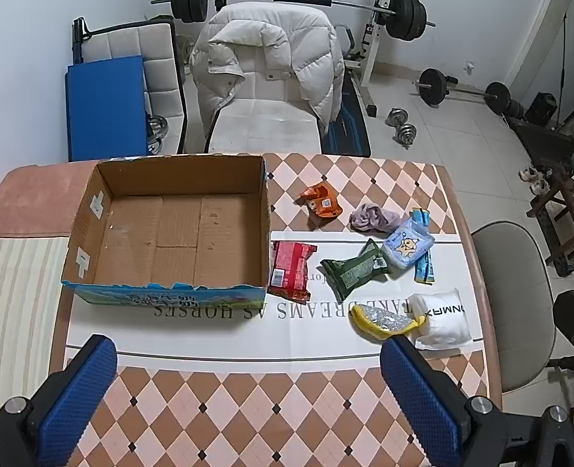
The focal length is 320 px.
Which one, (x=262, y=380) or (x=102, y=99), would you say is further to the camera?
(x=102, y=99)

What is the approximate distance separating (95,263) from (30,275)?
178 millimetres

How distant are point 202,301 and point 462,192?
184.0cm

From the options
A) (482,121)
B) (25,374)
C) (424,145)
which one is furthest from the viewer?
(482,121)

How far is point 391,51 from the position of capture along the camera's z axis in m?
2.14

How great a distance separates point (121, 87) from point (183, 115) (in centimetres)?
32.0

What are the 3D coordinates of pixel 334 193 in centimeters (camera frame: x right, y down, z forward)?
(10.5, -8.8, 69.4)

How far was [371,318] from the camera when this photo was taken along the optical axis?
562 mm

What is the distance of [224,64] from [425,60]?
1977mm

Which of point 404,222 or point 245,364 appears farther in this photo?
point 404,222

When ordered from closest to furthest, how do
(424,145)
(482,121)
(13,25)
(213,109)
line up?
1. (13,25)
2. (213,109)
3. (424,145)
4. (482,121)

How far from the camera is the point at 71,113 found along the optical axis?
861 mm

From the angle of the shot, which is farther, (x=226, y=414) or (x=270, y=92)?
(x=270, y=92)

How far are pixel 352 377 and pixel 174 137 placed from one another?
1042 mm

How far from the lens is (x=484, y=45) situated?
6.528ft

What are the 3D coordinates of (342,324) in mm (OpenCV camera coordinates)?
(104, 164, 559)

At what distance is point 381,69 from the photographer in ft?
7.54

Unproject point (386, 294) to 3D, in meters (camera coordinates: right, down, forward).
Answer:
(0.196, 0.117, 0.597)

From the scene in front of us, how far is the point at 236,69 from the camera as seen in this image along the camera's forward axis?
3.575ft

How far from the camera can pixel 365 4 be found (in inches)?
69.61

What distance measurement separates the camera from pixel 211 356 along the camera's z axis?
0.50 m

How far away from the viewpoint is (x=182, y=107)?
1.14 metres

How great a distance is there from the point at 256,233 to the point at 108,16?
143.6cm
